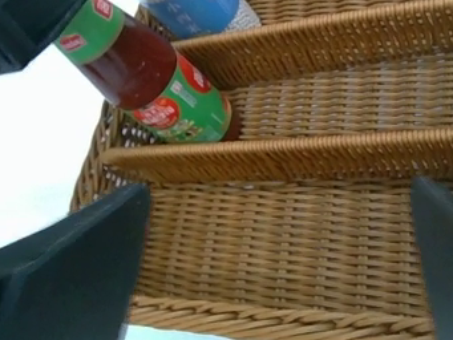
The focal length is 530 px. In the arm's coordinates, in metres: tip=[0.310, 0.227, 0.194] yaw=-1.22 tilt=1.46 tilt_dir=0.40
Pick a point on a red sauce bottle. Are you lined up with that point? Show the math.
Red sauce bottle: at (141, 73)
Where the gripper would land if lowered straight down: (431, 312)
Gap right in the image ≈ -0.124 m
Gap up in the image ≈ 0.130 m
Image right, in the arm's axes = (cos(yaw), sin(yaw)) = (cos(-1.22), sin(-1.22)) = (0.344, -0.939)
Image up, in the arm's axes = (-sin(yaw), cos(yaw)) = (0.939, 0.344)
Move = gap right * image right + gap up * image up = -0.124 * (0.344, -0.939) + 0.130 * (0.939, 0.344) = (0.079, 0.161) m
Target = tip + move = (0.310, 0.227) + (0.079, 0.161) = (0.389, 0.388) m
Distance to move = sqrt(0.079^2 + 0.161^2) = 0.179 m
Lined up (within 0.02 m)? 0.179 >= 0.02, so no
